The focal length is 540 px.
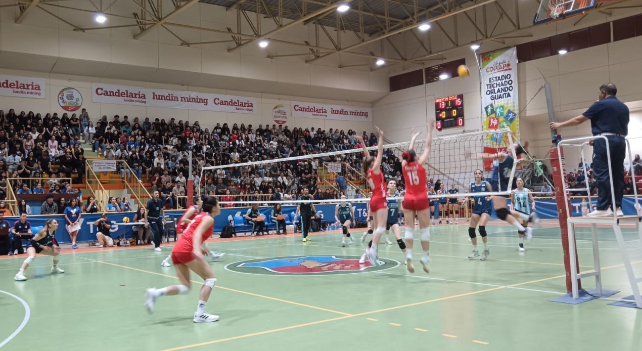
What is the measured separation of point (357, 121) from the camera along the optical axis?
38469 mm

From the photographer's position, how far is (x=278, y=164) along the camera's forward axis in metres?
28.9

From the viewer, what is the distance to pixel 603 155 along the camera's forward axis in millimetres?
6793

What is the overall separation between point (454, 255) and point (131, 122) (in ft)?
70.0

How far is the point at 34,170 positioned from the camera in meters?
22.0

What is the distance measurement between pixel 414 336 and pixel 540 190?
75.9 feet

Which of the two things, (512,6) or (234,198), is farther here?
(512,6)

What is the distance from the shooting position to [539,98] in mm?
29719

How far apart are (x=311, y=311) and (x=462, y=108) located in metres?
28.5

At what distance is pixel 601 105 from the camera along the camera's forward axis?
22.8ft

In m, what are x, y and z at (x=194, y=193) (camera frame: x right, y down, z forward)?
(-5.97, 0.87, 25.59)

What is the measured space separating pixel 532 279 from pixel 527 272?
885mm

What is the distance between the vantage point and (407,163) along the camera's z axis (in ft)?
29.7

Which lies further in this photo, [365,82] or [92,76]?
[365,82]

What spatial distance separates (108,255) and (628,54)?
83.0 ft

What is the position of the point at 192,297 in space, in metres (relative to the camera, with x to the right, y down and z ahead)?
(-1.98, 1.89, 8.37)

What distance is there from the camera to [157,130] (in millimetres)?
28500

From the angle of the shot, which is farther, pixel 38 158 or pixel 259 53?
pixel 259 53

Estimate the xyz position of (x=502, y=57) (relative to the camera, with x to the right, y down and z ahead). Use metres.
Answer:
(10.52, -6.85, 31.41)

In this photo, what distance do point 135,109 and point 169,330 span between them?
25324 millimetres

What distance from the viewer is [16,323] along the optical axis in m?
6.83

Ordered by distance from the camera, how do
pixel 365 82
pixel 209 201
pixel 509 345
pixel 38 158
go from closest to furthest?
pixel 509 345 → pixel 209 201 → pixel 38 158 → pixel 365 82

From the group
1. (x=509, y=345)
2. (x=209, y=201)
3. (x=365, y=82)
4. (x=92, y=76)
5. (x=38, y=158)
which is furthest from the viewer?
(x=365, y=82)
